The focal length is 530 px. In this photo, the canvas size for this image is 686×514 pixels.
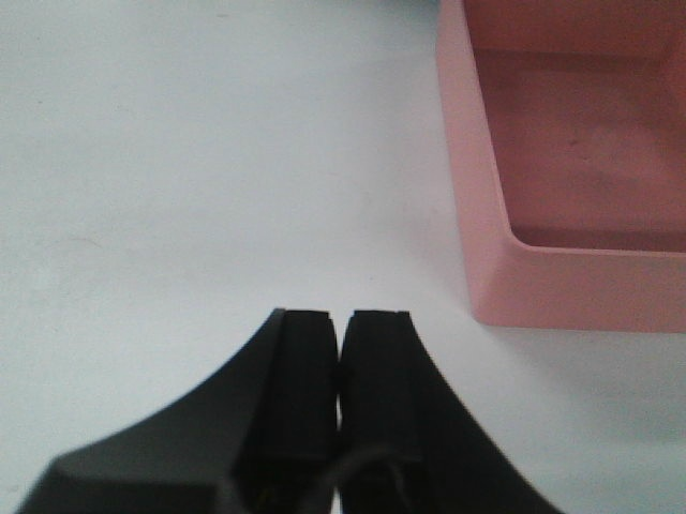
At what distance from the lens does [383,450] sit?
0.073 meters

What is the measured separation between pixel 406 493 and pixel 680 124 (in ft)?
1.593

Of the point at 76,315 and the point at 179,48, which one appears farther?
the point at 179,48

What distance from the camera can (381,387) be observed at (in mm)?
89

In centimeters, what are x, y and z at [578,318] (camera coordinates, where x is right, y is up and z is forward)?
(14.5, -5.0, 31.3)

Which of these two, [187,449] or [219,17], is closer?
[187,449]

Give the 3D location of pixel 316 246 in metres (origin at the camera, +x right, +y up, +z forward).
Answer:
(-0.010, -0.009, 0.361)

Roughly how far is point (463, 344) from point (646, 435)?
10.7cm

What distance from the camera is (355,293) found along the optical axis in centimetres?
33.9

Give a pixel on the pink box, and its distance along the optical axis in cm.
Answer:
(568,161), 41.5 cm

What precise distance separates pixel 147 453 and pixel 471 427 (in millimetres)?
45

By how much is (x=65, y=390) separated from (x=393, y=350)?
0.841ft

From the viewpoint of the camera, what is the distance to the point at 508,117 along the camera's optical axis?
0.436m

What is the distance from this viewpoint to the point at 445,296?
340 mm

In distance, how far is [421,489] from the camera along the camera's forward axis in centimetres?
6.6

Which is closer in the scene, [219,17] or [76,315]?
[76,315]

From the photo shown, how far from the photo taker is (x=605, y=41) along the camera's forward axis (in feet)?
1.562

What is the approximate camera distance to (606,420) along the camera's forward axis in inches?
11.76
